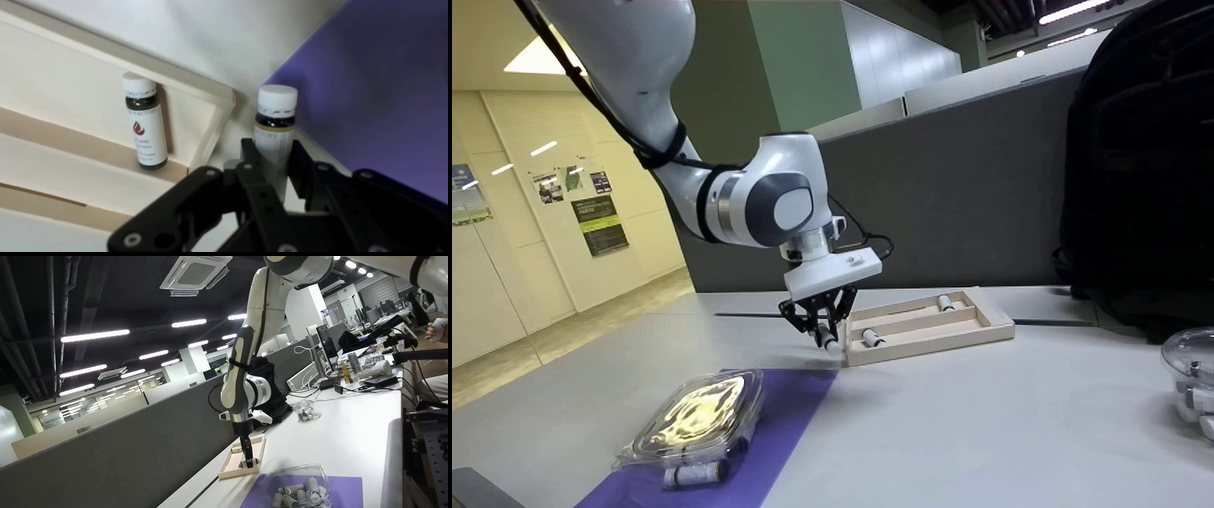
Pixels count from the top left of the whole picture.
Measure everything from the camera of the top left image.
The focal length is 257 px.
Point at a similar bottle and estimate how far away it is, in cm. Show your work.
Location: (149, 135)
Edge pixels: (129, 123), (162, 116)
Size in the image = sqrt((162 - 129)**2 + (123 - 116)**2) = 34 px
Physical size ~ 2.3 cm
Distance = focal length * physical size / size in the image = 257 * 2.3 / 34 = 17.4 cm
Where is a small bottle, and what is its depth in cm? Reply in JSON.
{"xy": [277, 135], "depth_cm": 15.0}
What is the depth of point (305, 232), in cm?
8.7
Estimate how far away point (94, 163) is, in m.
0.207
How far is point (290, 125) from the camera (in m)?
0.152
